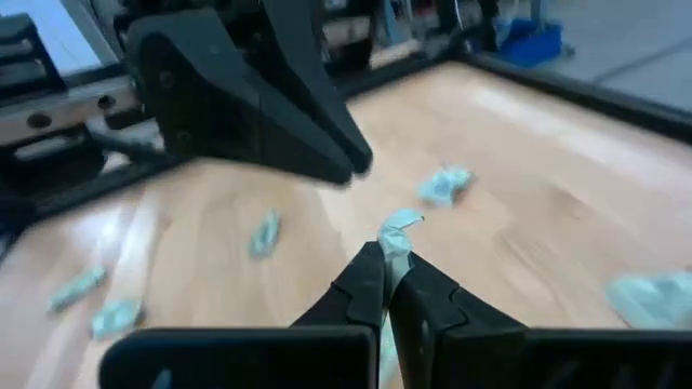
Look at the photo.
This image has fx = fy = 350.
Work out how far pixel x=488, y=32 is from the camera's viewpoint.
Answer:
I'd say 58.0 cm.
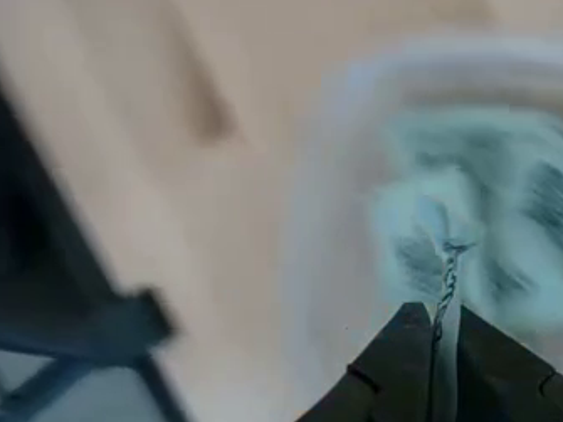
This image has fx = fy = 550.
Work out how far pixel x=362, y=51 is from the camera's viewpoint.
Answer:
I'd say 17.1 cm.
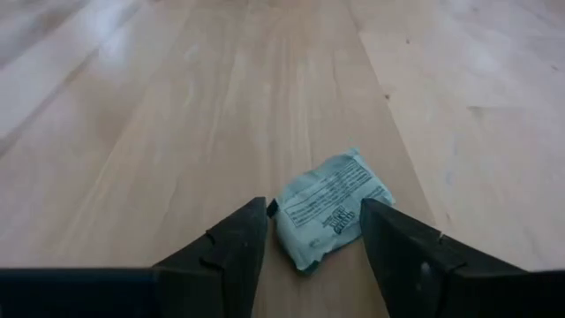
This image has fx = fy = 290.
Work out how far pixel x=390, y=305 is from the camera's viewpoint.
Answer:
I'd say 8.4 cm.
